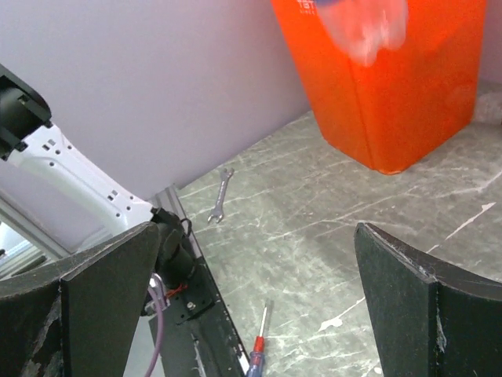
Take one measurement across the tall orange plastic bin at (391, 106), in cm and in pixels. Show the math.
Physical size ≈ 30.9 cm
Edge pixels: (304, 87), (476, 87)
Apparent size = 476 - 304 = 172 px
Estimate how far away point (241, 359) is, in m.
0.475
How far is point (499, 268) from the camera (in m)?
0.442
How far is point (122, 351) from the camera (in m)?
0.115
